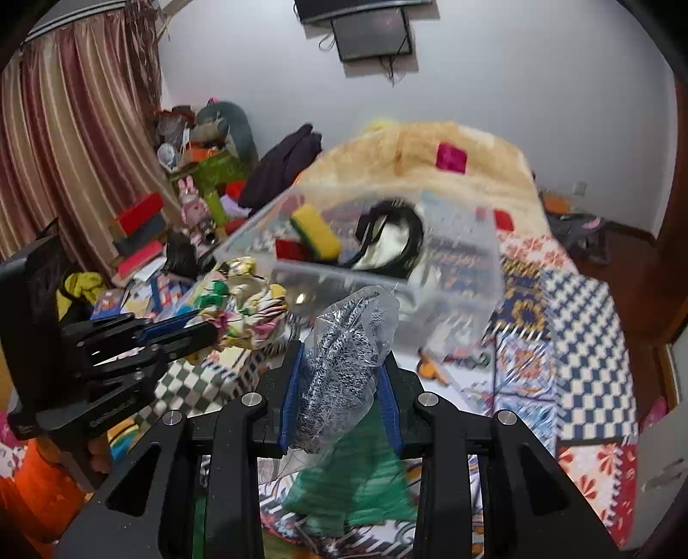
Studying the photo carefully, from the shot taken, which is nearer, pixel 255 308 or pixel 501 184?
pixel 255 308

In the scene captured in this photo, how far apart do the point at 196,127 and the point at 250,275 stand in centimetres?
202.0

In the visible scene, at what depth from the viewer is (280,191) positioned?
0.842 metres

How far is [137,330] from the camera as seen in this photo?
15.7 cm

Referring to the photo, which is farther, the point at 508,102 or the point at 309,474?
the point at 508,102

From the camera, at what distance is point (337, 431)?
101 millimetres

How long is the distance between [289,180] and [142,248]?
777 mm

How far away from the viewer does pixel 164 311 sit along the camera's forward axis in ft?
2.201

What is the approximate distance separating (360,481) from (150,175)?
2044 mm

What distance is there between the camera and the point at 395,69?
1.068 m

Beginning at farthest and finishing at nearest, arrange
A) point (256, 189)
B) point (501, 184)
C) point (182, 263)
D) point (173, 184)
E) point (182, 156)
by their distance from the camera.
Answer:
point (173, 184), point (182, 156), point (256, 189), point (182, 263), point (501, 184)

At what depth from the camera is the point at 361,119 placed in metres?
1.363

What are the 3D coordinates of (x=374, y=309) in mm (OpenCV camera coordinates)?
(17, 11, 118)

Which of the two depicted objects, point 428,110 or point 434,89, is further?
point 428,110

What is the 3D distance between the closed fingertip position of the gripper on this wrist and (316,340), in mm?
20

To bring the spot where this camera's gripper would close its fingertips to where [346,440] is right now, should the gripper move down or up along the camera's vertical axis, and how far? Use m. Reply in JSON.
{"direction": "down", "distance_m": 0.062}

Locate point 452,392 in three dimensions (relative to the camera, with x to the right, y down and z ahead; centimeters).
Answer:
(9.3, 8.6, 18.6)

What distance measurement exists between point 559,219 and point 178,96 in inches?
108.83

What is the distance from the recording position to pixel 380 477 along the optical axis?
0.421 ft

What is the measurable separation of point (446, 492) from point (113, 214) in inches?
80.60

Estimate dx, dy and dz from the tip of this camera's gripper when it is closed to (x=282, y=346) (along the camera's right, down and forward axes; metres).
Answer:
(-0.054, 0.023, 0.121)

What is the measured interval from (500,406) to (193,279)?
2.741ft

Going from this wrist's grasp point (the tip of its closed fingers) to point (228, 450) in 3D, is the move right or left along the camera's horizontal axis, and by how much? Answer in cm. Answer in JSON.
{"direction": "left", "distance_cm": 2.9}

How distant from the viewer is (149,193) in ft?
4.821

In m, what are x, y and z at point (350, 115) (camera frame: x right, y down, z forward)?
(0.082, -1.018, 1.359)

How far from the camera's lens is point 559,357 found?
0.600 ft

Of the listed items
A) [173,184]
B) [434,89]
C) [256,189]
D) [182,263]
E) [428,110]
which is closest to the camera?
[182,263]
